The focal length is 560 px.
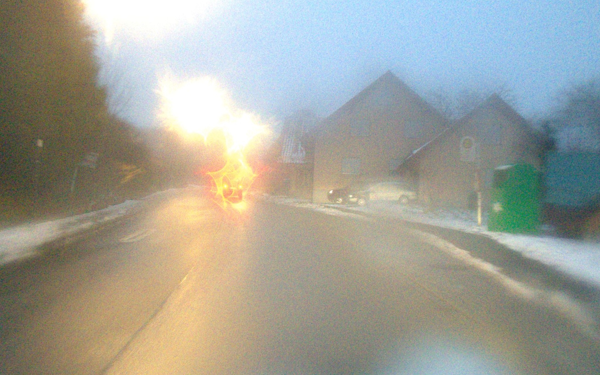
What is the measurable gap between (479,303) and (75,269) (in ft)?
22.0

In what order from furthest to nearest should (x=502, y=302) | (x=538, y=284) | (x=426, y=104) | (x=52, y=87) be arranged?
(x=426, y=104), (x=52, y=87), (x=538, y=284), (x=502, y=302)

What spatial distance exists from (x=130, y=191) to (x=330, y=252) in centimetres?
2509

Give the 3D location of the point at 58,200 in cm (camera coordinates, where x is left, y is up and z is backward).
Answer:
(937, -50, -2184)

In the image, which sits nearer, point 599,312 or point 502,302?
point 599,312

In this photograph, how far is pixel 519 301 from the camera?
25.0 feet

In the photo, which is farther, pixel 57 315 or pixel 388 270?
pixel 388 270

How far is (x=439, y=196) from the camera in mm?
34881

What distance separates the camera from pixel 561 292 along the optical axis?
782 centimetres

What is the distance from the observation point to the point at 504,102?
111 feet

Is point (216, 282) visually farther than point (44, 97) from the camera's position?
No

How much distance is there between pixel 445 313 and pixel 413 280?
2167mm

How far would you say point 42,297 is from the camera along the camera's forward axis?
294 inches

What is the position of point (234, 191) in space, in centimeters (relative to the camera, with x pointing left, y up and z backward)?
(566, -33, -4824)

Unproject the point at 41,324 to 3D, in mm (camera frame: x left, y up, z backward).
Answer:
(2865, -1443, -6237)

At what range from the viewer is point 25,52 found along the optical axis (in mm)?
16538

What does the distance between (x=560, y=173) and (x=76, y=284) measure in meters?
14.7

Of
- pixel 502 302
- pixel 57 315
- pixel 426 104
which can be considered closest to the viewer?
pixel 57 315

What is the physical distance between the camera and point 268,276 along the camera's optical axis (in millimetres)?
9423

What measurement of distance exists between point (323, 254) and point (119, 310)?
6418 millimetres

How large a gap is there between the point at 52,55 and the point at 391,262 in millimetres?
12769

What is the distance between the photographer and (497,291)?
26.9ft

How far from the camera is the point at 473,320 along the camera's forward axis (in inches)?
258
